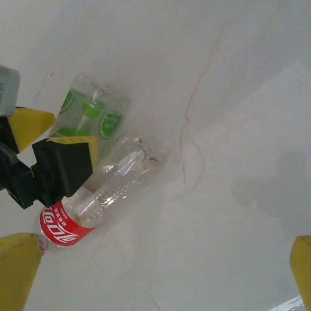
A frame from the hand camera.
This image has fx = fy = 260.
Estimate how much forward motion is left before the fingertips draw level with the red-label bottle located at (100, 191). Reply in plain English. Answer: Along the gripper's pointing direction, the red-label bottle located at (100, 191) lies ahead of the fingertips by 168mm.
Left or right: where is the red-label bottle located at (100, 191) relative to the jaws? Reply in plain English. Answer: To grasp the red-label bottle located at (100, 191), the jaws have to slide left.
